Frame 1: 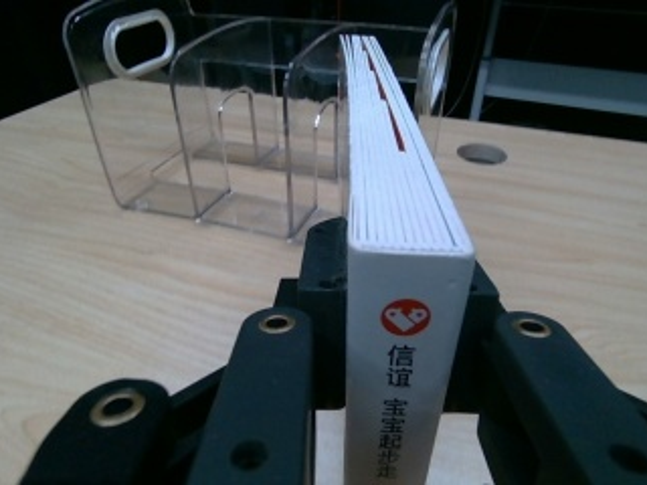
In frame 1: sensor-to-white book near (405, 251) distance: 0.062 m
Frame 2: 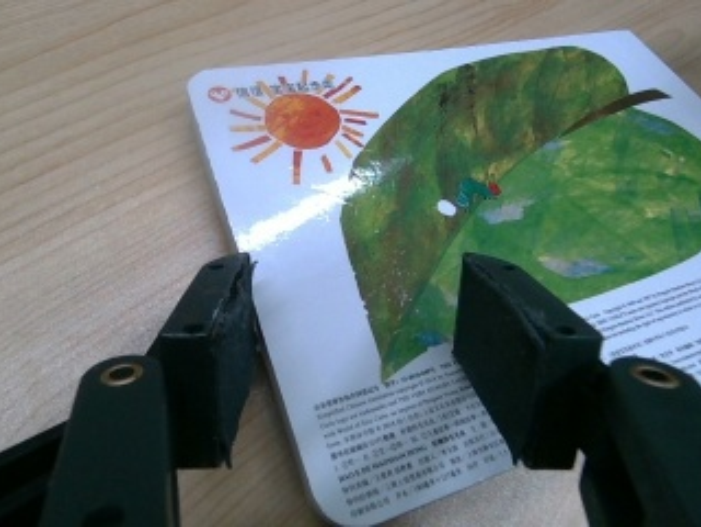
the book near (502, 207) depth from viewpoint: 0.135 m
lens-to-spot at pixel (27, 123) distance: 0.130 m
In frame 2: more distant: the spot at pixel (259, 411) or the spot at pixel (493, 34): The spot at pixel (493, 34)
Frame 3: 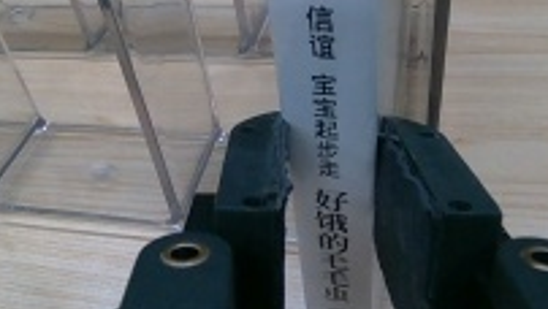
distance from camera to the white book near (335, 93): 0.092 m
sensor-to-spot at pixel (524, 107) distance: 0.228 m
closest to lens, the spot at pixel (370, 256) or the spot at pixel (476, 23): The spot at pixel (370, 256)
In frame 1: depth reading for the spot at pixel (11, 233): 0.347 m
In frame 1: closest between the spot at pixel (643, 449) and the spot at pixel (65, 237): The spot at pixel (643, 449)
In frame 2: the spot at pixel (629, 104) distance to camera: 0.176 m
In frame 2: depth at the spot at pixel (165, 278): 0.116 m
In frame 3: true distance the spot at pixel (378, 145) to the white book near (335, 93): 0.013 m
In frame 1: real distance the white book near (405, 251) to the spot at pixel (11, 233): 0.380 m
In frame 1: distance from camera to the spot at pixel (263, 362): 0.064 m
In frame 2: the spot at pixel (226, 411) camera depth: 0.072 m
